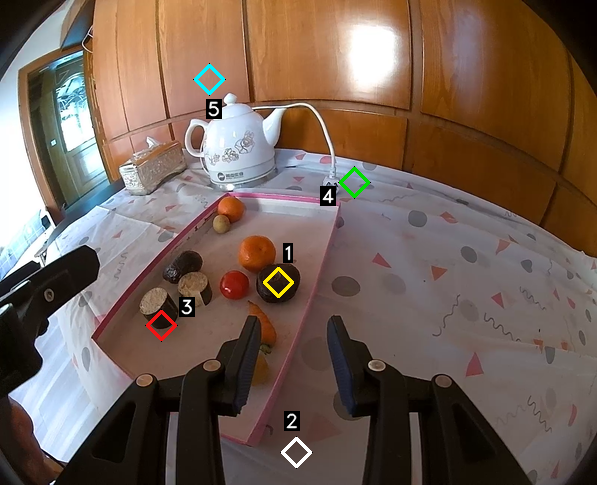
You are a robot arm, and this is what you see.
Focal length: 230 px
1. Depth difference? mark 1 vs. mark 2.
4 in
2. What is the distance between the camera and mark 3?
8 in
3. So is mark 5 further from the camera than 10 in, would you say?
yes
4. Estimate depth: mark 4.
17 in
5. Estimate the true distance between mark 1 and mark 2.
6 in
